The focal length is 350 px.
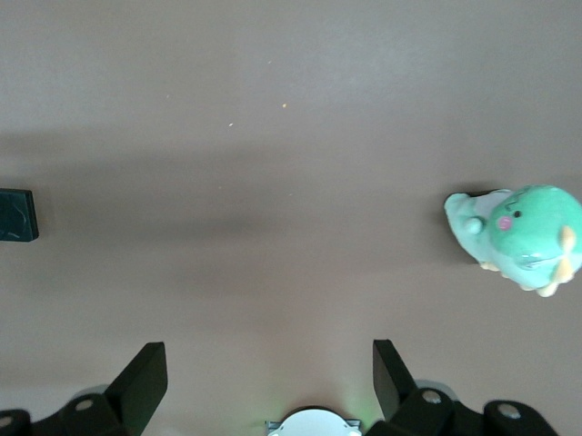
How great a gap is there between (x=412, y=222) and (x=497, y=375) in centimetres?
36.3

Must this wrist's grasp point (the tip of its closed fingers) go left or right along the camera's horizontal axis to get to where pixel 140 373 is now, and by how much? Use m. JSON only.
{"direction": "left", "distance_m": 0.044}

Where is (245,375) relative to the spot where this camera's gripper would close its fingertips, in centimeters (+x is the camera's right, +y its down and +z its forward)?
(-7.9, 23.7, 50.0)

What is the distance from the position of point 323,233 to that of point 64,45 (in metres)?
0.46

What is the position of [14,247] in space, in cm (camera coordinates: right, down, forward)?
(-46.9, 4.7, 58.5)

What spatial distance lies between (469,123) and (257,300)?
1.439 feet

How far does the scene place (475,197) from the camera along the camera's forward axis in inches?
20.02

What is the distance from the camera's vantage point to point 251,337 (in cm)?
63.7

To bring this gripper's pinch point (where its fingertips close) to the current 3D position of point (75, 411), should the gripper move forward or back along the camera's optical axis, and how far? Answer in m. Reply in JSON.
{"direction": "back", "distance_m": 0.064}

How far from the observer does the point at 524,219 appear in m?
0.40

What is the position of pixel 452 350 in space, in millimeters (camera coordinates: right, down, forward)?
(292, 240, 641)

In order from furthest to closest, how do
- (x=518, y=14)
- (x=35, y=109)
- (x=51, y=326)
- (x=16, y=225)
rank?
(x=51, y=326)
(x=16, y=225)
(x=35, y=109)
(x=518, y=14)

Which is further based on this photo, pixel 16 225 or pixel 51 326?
pixel 51 326

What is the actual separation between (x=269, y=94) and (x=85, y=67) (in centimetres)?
26.4

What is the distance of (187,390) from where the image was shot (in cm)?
67.8

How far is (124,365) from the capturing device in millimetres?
660

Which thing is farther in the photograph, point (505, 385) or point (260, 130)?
point (505, 385)

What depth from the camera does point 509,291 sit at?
23.68 inches

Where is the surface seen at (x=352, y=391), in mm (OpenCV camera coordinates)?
(114, 331, 674)

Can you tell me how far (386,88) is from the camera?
0.50 metres

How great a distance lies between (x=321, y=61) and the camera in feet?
1.61

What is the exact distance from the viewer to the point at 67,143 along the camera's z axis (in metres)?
0.53

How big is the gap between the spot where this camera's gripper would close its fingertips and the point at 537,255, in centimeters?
36.4

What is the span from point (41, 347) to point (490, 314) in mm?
822

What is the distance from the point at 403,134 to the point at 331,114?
0.11 meters

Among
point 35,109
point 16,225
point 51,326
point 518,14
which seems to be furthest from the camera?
point 51,326

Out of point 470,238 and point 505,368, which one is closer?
point 470,238
